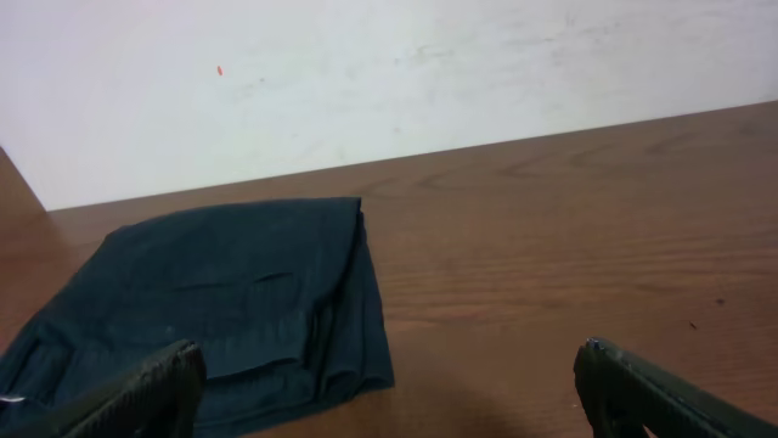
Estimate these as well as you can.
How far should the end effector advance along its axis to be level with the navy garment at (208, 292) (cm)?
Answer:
The navy garment at (208, 292) lies ahead of the gripper tips, along the gripper axis, by 18 centimetres.
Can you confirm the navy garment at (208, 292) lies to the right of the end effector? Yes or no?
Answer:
No.
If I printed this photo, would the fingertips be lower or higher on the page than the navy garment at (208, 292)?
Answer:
In the photo, the fingertips appear lower than the navy garment at (208, 292).
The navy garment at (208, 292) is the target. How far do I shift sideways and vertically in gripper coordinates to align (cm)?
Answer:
Aligning the claw with the navy garment at (208, 292) in the gripper's own frame takes 14 centimetres to the left and 11 centimetres down.
